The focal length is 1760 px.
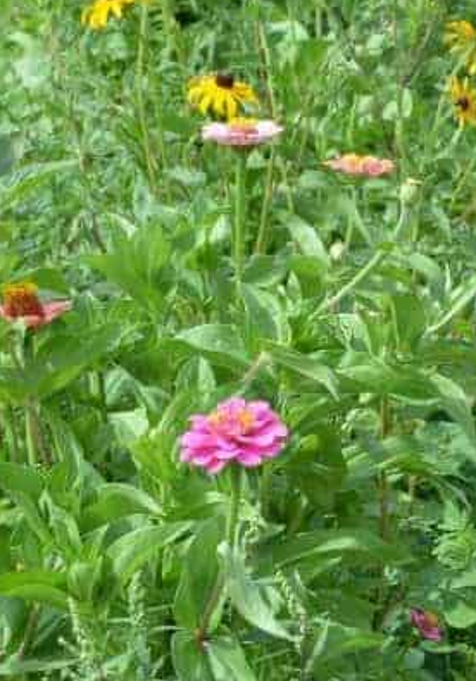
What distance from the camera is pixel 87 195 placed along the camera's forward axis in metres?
2.91

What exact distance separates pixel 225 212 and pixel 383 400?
569 mm

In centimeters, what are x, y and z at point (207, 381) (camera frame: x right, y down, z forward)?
(-3, 5, 195)

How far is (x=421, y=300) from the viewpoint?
2.04 m

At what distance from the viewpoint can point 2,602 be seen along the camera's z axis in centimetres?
182

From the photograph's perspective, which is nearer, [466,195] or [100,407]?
[100,407]

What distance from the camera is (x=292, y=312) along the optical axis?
1971mm

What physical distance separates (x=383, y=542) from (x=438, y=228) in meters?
1.32

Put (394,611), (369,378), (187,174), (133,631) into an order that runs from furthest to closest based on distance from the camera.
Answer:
(187,174) → (394,611) → (369,378) → (133,631)

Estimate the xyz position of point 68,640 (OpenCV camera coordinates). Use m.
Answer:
(-0.18, 0.31, 1.83)

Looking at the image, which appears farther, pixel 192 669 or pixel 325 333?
pixel 325 333

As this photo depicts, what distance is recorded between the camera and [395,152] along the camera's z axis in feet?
10.9

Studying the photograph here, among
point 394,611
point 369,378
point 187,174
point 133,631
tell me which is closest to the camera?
point 133,631

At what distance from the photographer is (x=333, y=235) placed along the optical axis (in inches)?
129

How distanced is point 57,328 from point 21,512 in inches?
11.9

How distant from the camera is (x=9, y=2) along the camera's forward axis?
4.27 m

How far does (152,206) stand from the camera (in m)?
2.85

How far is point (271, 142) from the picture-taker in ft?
9.52

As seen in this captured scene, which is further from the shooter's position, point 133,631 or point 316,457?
point 316,457

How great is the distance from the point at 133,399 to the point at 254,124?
415 mm

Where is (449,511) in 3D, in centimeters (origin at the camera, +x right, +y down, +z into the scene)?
(29, 23, 240)

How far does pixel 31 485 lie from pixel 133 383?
37 cm

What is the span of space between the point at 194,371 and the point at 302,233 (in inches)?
15.6
